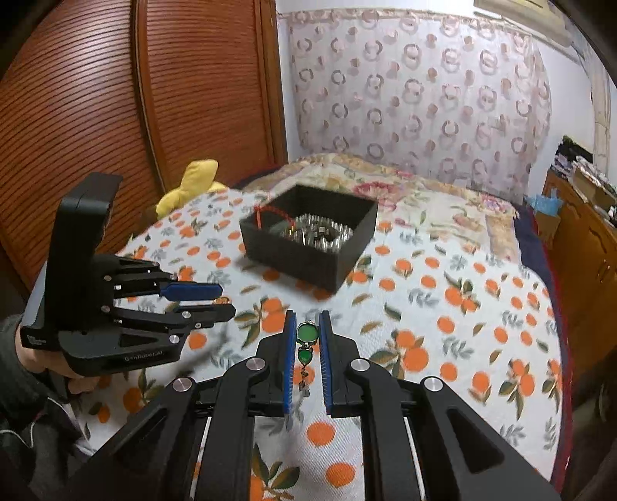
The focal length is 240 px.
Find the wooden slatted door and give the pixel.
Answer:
[96,116]

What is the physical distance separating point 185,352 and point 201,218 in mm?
275

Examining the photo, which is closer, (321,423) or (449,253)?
(321,423)

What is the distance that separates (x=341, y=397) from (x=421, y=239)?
304 mm

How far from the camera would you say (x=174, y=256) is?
0.322 metres

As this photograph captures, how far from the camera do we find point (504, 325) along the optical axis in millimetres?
192

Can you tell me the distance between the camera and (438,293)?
24.1 cm

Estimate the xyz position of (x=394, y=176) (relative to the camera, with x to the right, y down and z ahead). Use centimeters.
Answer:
(48.7, -46.7, 120.9)

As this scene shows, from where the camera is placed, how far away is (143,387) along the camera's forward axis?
6.60 inches

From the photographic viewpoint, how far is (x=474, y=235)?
77.4cm

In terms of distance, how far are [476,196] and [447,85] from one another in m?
1.020

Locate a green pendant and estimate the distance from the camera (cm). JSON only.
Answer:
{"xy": [307, 334], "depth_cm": 11.1}

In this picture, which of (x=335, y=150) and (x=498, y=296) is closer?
(x=498, y=296)

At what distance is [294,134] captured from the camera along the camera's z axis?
6.971 feet

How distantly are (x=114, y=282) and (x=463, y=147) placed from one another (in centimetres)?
212.9

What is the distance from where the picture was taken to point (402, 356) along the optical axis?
0.625 feet

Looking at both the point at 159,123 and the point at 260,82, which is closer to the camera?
the point at 159,123

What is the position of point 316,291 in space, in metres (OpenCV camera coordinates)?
(0.010, 0.034, 0.258)

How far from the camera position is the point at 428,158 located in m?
1.672
